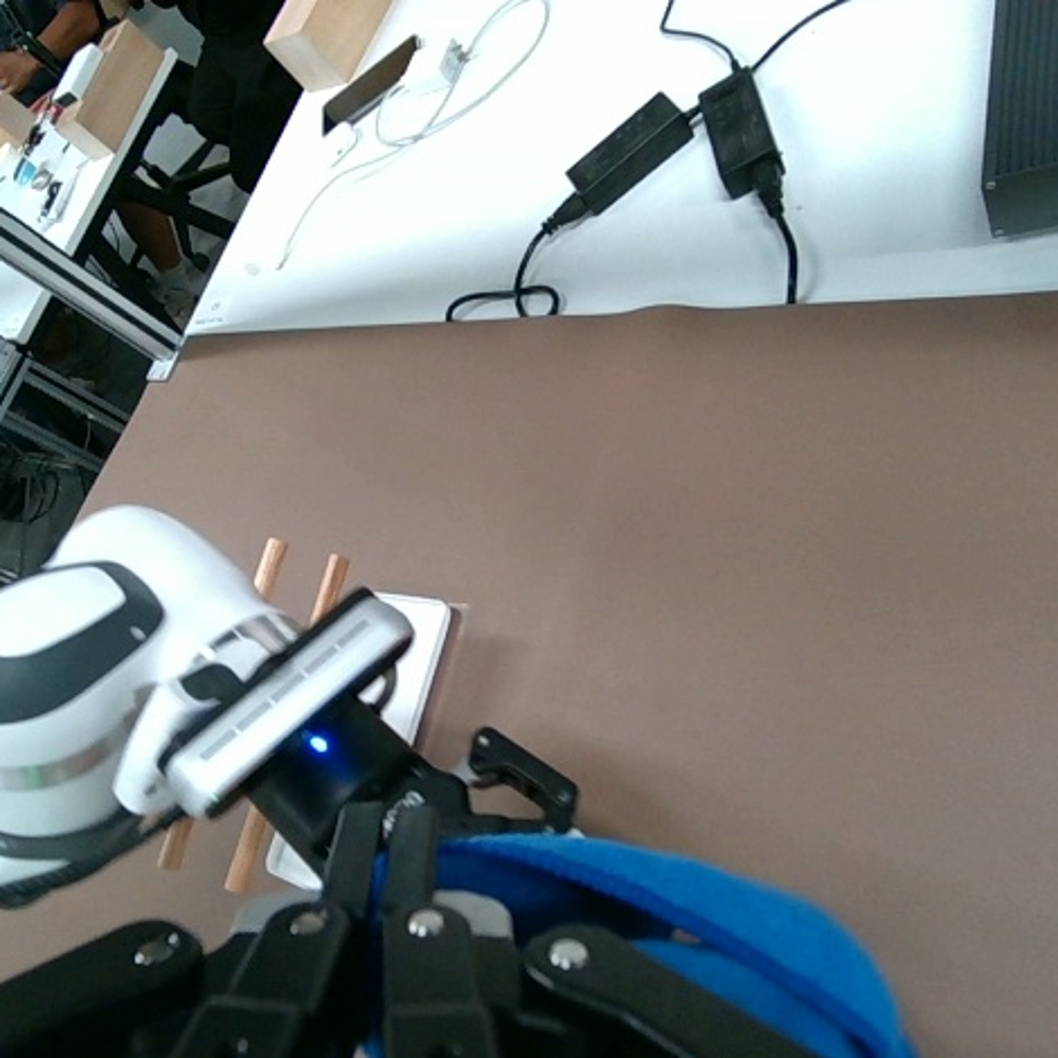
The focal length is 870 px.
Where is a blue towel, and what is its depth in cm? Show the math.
Location: (773, 955)
Edges: (460, 840), (897, 1015)
Apparent size = sqrt((897 - 460)^2 + (1015 - 840)^2) = 471 px
Physical size: about 8.4 cm
Depth = focal length * physical size / apparent size = 870 * 8.4 / 471 = 15.5 cm
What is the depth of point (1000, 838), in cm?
43.1
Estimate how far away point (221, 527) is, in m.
0.975
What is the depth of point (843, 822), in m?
0.477
